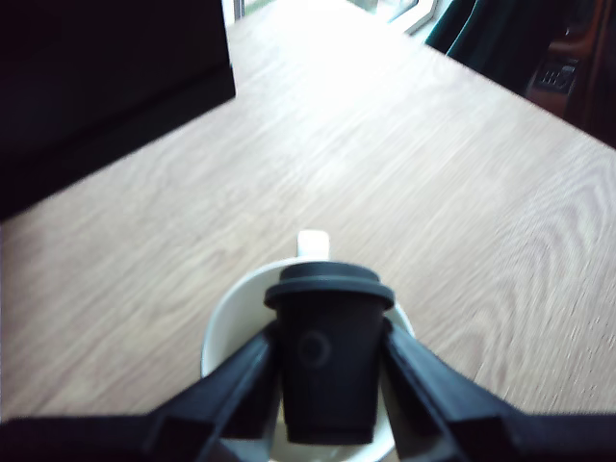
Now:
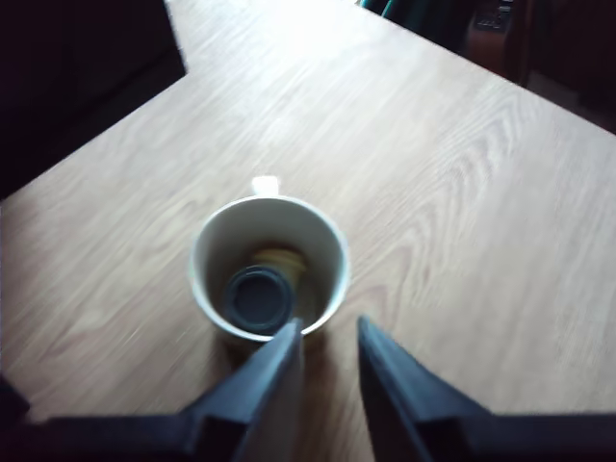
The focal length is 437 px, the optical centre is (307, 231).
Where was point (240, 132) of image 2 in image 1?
[284, 174]
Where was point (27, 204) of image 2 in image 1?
[33, 236]
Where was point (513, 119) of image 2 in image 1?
[607, 187]
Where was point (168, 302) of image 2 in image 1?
[176, 377]
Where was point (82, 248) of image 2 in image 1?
[84, 296]
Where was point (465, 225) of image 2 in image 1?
[552, 313]
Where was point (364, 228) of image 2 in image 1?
[425, 304]
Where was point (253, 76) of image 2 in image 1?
[305, 113]
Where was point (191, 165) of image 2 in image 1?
[224, 207]
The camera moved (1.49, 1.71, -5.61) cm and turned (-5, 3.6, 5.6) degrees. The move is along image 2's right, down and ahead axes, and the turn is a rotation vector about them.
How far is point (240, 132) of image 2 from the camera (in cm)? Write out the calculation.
Match in image 1: (284, 174)
Lens distortion: small
Corrected for the turn = (284, 174) rotated by (5, -3.6, -5.6) degrees = (248, 138)
Parallax in x = 248 - 240 = 8 px, too small to triangulate
Depth ≈ 36.3 cm
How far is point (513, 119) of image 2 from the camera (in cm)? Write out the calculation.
Match in image 1: (607, 187)
Lens distortion: small
Corrected for the turn = (607, 187) rotated by (5, -3.6, -5.6) degrees = (565, 123)
Parallax in x = 565 - 513 = 52 px
Pixels from centre = 565 - 307 = 258 px
Depth = (focal length * move right - pixels from centre * move ahead) / parallax = (437 * 1.49 - 258 * (-5.61)) / 52 = (651.13 - (-1447.38)) / 52 = 2098.51 / 52 = 40.4 cm
